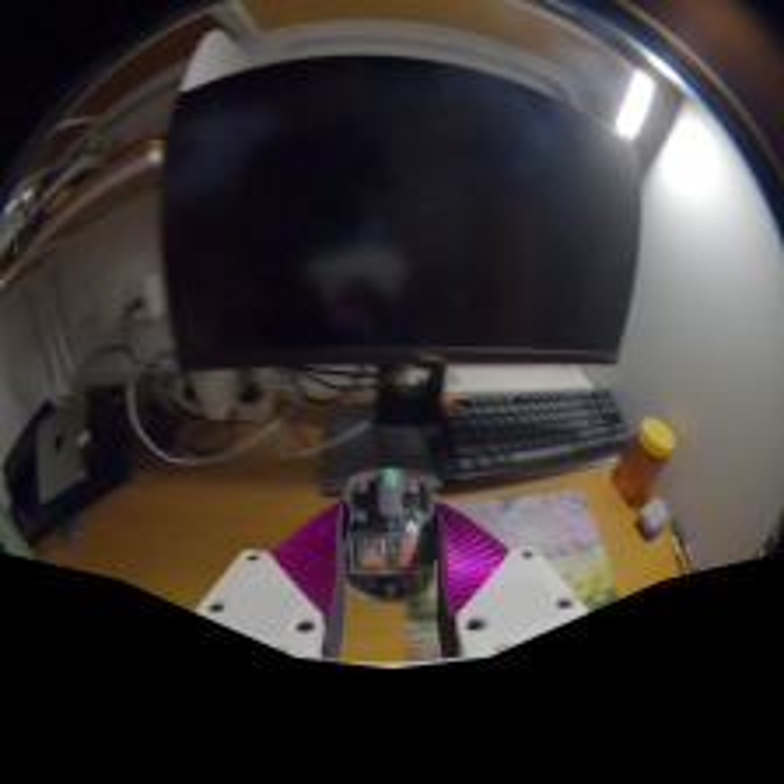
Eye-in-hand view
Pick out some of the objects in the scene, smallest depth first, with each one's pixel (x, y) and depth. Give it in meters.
- black computer monitor: [337, 208], 0.224 m
- colorful mouse pad: [561, 526], 0.335 m
- orange bottle: [638, 474], 0.337 m
- black keyboard: [512, 432], 0.408 m

